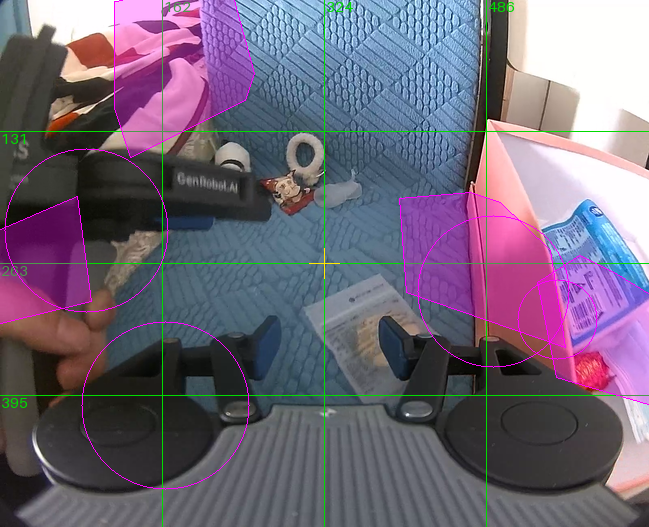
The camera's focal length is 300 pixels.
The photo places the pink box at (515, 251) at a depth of 17.2 cm.
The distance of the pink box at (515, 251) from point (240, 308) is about 23.1 cm.
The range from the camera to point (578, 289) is 19.9 cm.
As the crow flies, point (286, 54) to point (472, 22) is 22.6 cm.
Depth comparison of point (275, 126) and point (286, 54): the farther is point (275, 126).
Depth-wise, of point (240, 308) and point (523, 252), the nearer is point (523, 252).
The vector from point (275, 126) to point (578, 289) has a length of 41.3 cm.
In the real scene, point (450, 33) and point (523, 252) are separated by 25.3 cm, point to point.
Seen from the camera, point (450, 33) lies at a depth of 24.5 cm.
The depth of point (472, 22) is 22.5 cm.
